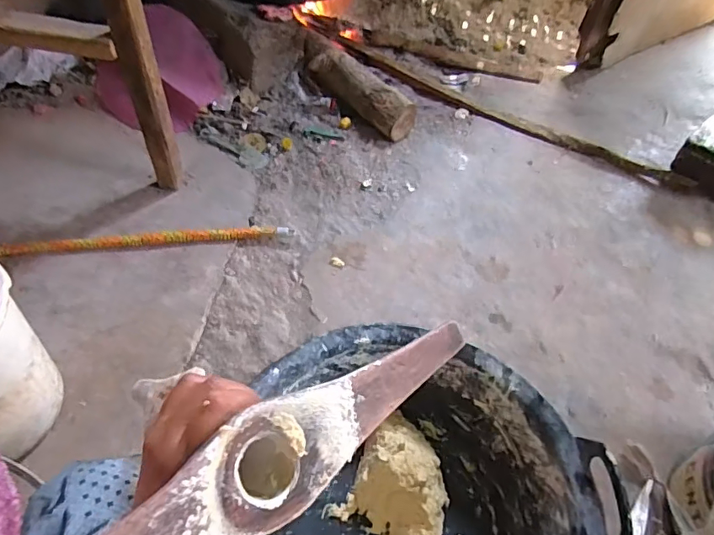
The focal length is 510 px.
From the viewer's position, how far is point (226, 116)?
1.271 m

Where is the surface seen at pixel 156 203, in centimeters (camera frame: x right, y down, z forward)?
(-43.1, -13.8, 105.9)

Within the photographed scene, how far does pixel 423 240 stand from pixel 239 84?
66.1cm

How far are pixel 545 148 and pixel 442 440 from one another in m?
0.787

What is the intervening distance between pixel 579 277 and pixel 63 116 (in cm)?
126.2

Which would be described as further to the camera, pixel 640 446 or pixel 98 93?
pixel 98 93

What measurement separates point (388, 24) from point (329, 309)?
1.026 metres

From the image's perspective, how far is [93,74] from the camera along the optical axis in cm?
134.5

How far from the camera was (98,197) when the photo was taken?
105.3cm

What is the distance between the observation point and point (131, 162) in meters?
1.122

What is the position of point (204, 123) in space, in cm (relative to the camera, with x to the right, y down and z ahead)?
(-38.1, -35.9, 123.5)

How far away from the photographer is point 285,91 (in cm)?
134.2

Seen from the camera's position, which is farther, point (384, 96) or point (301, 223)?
point (384, 96)

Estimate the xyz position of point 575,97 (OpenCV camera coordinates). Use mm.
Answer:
(562, -440, 1355)

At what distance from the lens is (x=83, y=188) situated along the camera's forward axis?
1.071 m

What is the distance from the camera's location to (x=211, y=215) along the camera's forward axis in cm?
104.1

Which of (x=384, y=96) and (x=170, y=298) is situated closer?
(x=170, y=298)

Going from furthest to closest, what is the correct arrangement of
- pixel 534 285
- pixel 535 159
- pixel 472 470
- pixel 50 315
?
pixel 535 159 → pixel 534 285 → pixel 50 315 → pixel 472 470

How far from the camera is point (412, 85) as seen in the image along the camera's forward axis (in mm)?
1407

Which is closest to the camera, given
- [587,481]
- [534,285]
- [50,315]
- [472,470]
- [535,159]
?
[587,481]

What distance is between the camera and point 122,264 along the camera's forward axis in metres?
0.948

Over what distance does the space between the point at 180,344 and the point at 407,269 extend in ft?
1.432

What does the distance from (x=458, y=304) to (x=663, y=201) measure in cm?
57.8
